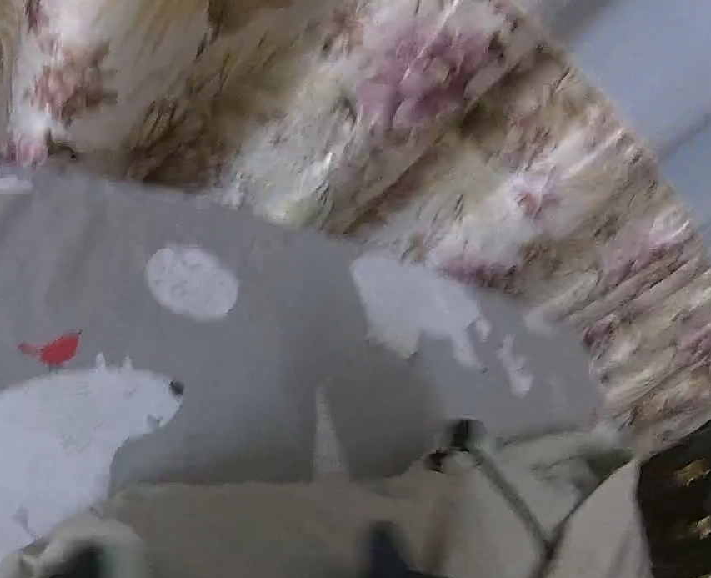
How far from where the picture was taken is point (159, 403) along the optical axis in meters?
0.242

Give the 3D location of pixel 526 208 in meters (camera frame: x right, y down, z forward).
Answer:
(0.202, -0.099, 0.576)

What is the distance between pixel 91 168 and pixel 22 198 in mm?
65

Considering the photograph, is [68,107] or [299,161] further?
[299,161]

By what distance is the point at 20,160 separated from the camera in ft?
0.944

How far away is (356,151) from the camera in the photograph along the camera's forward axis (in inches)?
17.48

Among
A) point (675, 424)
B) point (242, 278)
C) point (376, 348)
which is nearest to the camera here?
point (242, 278)

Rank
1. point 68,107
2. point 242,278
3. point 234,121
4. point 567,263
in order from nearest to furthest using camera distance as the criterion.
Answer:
point 68,107
point 242,278
point 234,121
point 567,263

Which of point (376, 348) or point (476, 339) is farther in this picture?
point (476, 339)

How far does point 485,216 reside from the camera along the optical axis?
599 millimetres

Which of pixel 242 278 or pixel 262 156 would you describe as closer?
pixel 242 278

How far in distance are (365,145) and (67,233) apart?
0.262 m

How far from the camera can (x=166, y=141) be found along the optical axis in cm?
41.7

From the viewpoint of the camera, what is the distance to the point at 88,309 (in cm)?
24.7

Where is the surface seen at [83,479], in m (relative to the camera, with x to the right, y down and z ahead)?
(-0.120, 0.083, 0.194)

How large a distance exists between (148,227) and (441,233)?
1.312 feet

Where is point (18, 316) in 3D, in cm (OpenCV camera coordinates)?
(-16.7, 0.8, 21.8)

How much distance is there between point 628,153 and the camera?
0.498m

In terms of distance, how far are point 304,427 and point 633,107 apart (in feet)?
1.562

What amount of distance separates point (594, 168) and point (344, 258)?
1.054 feet

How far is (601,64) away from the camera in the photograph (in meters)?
0.461

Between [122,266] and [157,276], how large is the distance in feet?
0.071

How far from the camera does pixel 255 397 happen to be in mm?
284
